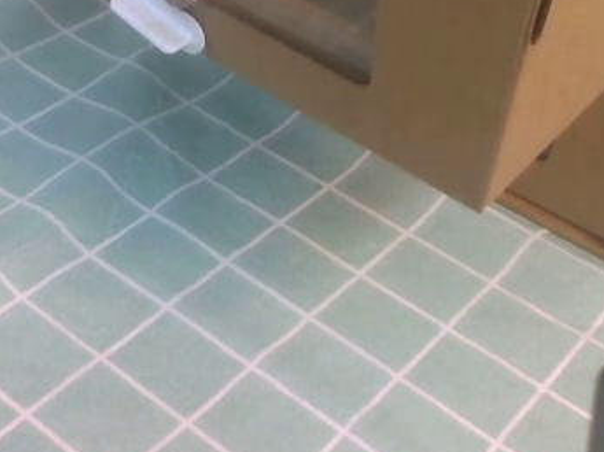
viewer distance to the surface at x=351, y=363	445 mm
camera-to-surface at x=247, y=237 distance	497 mm
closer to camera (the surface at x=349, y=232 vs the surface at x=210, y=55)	the surface at x=210, y=55
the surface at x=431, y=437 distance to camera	421 mm
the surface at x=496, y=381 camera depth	448 mm
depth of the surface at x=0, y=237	478 mm
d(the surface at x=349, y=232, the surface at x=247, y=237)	49 mm
